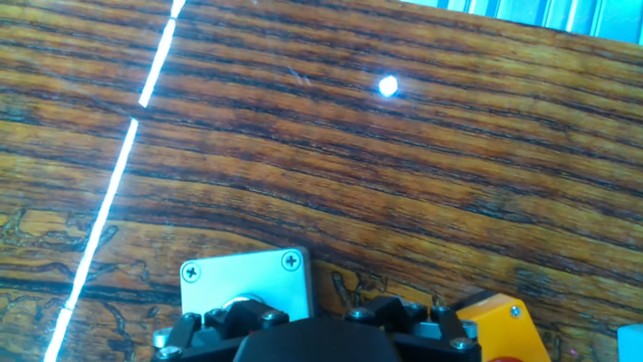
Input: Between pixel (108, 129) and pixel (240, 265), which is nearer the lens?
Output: Pixel (240, 265)
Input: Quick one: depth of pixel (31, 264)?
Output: 35.8 cm
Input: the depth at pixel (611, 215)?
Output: 34.6 cm
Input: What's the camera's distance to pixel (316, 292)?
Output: 34.7 cm
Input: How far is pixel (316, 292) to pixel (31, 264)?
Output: 22.5 cm
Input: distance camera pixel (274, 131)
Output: 36.6 cm
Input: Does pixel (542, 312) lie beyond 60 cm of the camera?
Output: No
